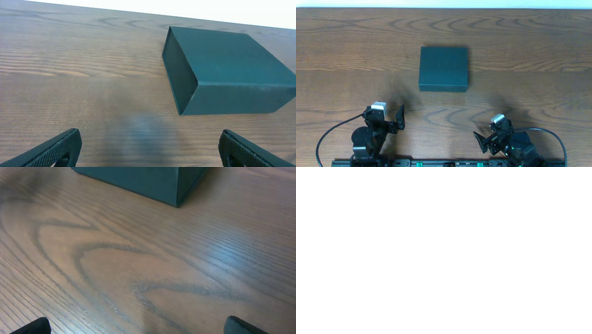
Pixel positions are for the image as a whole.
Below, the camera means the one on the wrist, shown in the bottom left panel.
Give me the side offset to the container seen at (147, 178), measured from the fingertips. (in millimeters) right by 15 mm
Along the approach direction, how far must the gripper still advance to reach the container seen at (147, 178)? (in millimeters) about 177 mm
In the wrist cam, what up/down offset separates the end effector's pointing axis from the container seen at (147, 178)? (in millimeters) up by 78 mm
